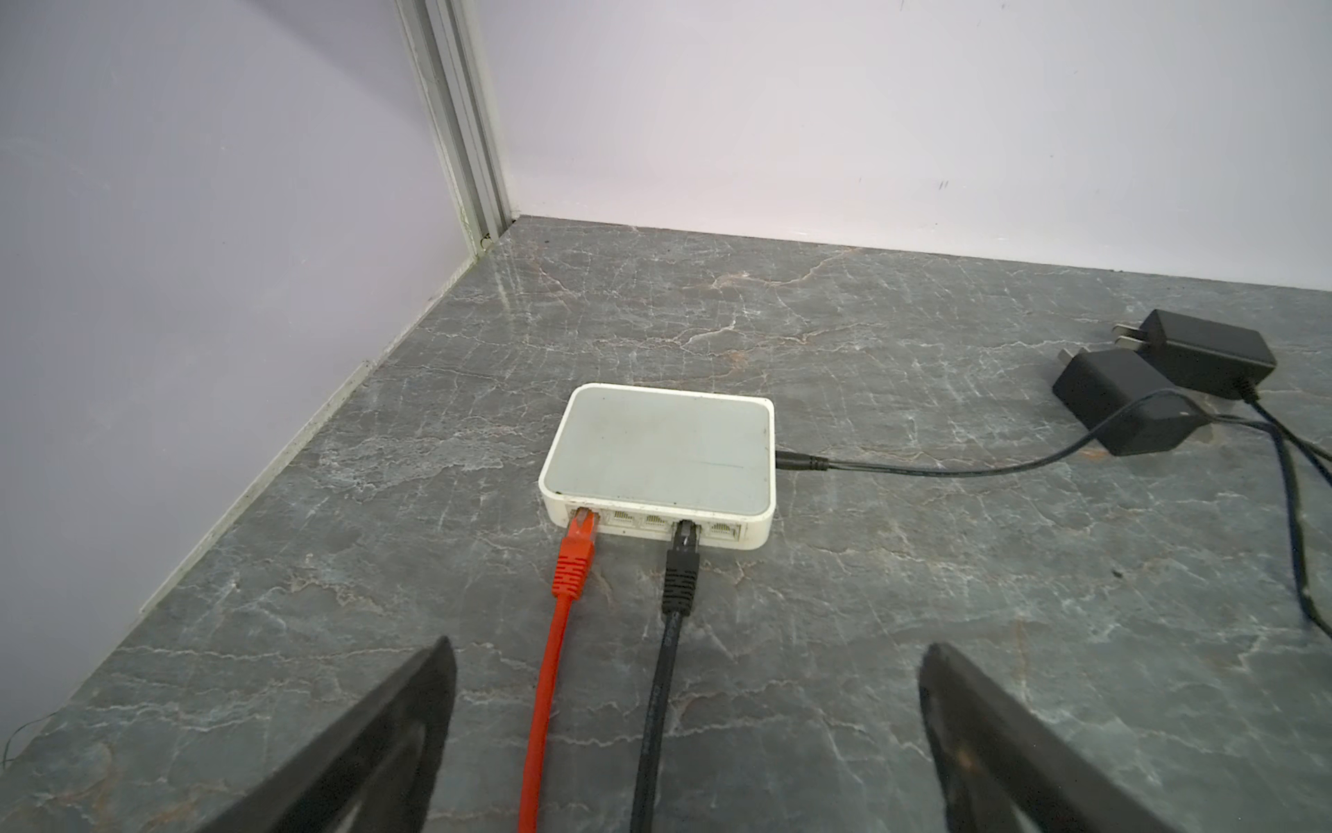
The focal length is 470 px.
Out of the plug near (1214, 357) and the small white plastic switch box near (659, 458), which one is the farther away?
The plug.

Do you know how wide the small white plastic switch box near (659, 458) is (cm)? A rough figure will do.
Approx. 7cm.

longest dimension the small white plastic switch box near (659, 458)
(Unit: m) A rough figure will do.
Approx. 0.10m.

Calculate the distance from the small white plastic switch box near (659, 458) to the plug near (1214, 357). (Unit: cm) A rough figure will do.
Approx. 31cm.

